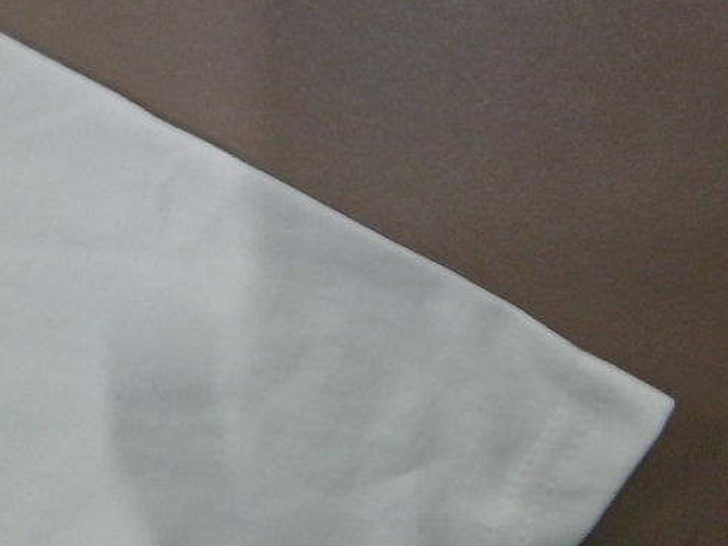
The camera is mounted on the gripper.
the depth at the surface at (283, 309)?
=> 15.3 cm
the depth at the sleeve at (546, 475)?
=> 14.6 cm
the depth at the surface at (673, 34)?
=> 14.3 cm
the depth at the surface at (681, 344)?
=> 14.5 cm
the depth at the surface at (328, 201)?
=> 15.2 cm
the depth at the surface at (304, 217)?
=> 15.2 cm
